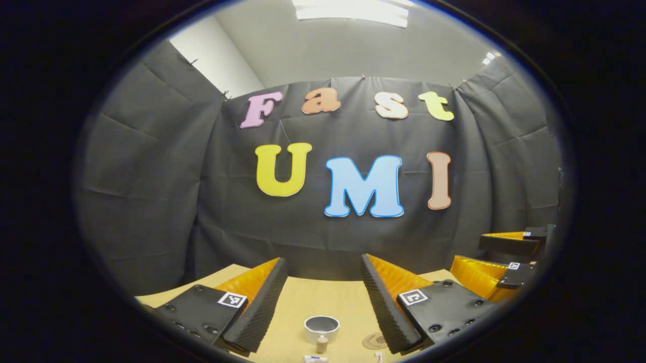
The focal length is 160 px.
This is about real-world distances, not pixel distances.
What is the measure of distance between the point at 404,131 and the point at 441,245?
52.9 cm

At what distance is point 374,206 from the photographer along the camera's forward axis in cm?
51.1

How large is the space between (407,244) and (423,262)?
139 mm

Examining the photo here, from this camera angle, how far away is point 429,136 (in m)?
0.51

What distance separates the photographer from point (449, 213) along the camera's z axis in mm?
469

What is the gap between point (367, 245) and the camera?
512mm

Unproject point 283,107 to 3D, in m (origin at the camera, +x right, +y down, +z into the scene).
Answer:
(-0.175, -0.396, 0.631)

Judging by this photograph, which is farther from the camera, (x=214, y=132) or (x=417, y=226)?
(x=214, y=132)

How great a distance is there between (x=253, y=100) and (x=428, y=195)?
0.92 meters

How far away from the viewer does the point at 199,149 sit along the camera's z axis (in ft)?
2.08

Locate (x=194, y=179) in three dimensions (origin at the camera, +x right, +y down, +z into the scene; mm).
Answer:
(-643, -36, 620)

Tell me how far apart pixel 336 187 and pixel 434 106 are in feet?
1.99

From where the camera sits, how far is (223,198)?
62.3 centimetres

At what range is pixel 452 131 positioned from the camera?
0.48m

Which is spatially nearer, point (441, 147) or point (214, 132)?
point (441, 147)

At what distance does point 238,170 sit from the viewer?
0.63 m

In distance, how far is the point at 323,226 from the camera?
0.55 meters

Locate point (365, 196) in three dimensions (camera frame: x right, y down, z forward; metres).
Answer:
(0.141, 0.041, 0.521)

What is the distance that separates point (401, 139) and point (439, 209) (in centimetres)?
32.8

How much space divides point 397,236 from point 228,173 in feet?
2.43
